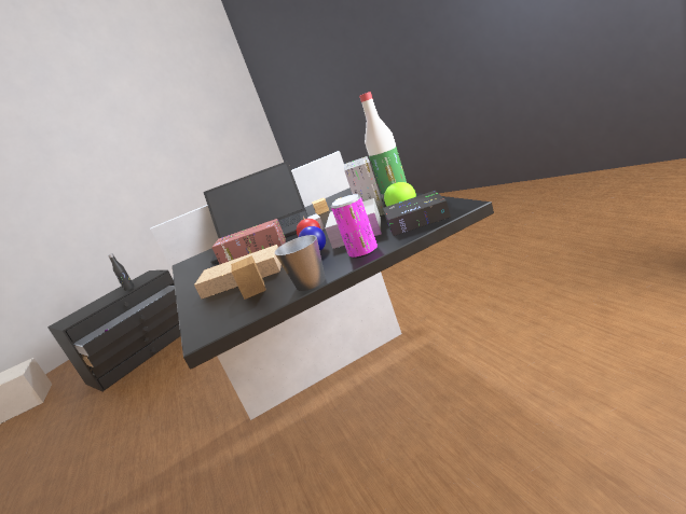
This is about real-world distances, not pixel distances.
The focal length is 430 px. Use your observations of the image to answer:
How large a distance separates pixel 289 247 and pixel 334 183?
0.821 meters

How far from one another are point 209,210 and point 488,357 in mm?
1124

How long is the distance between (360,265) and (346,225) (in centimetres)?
8.8

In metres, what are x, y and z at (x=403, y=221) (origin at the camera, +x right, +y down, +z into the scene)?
(0.134, -0.079, 0.951)

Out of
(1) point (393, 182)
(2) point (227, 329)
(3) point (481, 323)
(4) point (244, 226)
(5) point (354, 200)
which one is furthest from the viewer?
(3) point (481, 323)

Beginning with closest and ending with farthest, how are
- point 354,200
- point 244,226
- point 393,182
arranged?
point 354,200 → point 393,182 → point 244,226

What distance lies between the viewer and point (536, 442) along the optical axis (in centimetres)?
119.2

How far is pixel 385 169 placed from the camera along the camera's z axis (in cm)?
113.5

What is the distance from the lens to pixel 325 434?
1.499 m

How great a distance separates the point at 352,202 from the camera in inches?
34.19

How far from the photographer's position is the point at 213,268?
3.511 feet

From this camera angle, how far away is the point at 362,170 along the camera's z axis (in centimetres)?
110.0

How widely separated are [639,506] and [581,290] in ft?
3.155

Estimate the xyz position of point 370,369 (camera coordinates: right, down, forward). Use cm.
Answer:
(11.2, 45.7, 175.7)

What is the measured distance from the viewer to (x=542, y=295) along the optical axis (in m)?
1.821

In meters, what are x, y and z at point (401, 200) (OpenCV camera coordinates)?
(0.145, -0.139, 1.064)

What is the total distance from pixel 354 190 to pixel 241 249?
346mm

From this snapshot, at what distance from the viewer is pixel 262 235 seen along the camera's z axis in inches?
45.57

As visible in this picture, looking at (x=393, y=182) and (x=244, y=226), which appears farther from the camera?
(x=244, y=226)

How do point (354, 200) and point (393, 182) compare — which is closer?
point (354, 200)

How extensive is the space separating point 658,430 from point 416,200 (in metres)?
0.866

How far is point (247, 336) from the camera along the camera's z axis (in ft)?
2.619
